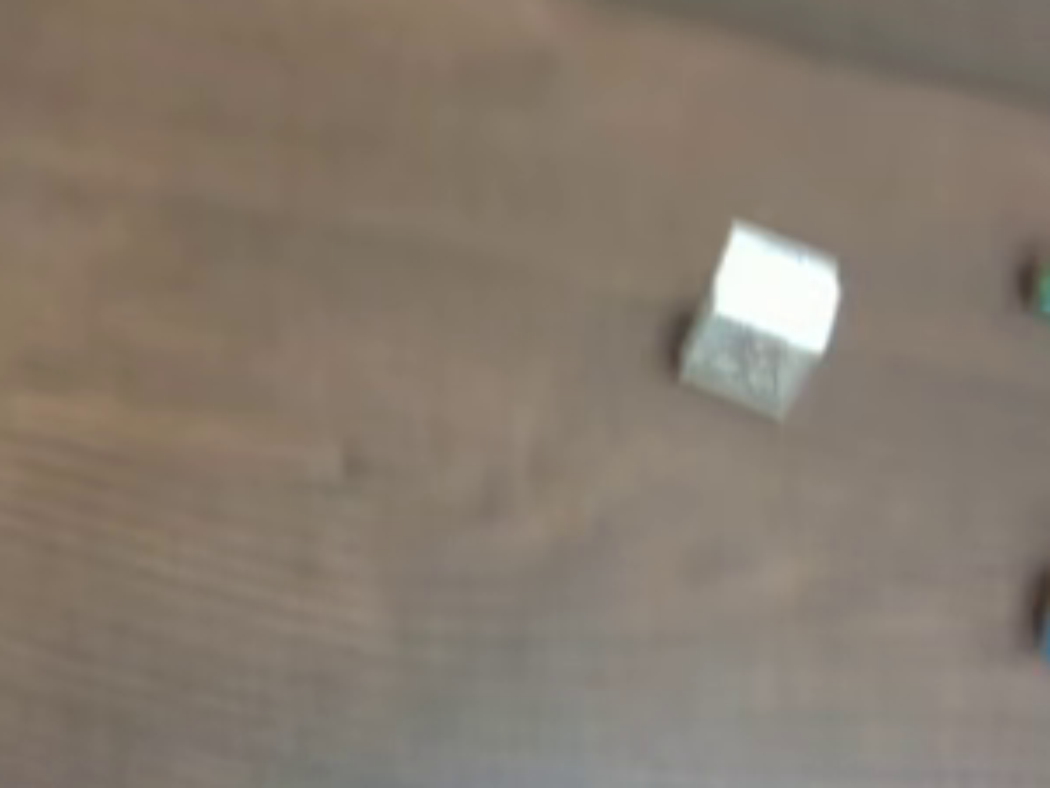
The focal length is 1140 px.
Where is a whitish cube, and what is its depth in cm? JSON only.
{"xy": [761, 330], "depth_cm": 30.2}
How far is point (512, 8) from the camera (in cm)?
43.7
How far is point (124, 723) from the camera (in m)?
0.235
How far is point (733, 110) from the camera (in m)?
0.411
